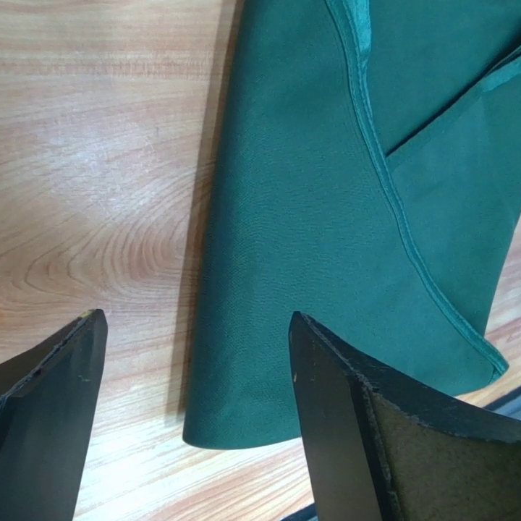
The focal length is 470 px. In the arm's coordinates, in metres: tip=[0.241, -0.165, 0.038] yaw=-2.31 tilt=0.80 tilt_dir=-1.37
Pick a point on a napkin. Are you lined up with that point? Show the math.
Napkin: pixel (338, 217)
Where the gripper would land if lowered vertically: (151, 295)
Offset right in the picture: about 0.090 m
Offset up in the picture: about 0.024 m
Picture right, in the arm's axes = (cos(yaw), sin(yaw)) = (cos(-2.31), sin(-2.31)) = (-0.674, -0.739)
Picture up, in the arm's axes = (-sin(yaw), cos(yaw)) = (0.739, -0.674)
Move = offset right * picture right + offset up * picture up = 0.090 * (-0.674, -0.739) + 0.024 * (0.739, -0.674) = (-0.043, -0.083) m
Goal = tip + move = (0.241, -0.165) + (-0.043, -0.083) = (0.198, -0.248) m
Length of the move = sqrt((-0.043)^2 + (-0.083)^2) = 0.093 m
Lined up (within 0.02 m)? 0.093 >= 0.02, so no
